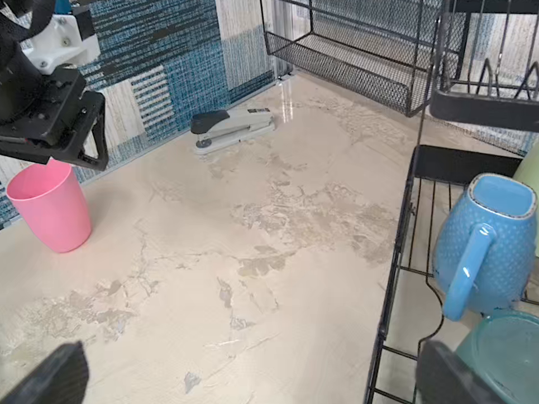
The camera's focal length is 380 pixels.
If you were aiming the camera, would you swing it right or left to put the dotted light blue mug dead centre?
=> right
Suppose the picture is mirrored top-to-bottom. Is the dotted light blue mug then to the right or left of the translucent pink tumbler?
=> right
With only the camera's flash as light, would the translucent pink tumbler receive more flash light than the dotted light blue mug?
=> no
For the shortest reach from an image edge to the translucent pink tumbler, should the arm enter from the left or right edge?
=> left
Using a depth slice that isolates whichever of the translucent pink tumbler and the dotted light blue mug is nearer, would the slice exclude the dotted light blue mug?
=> no
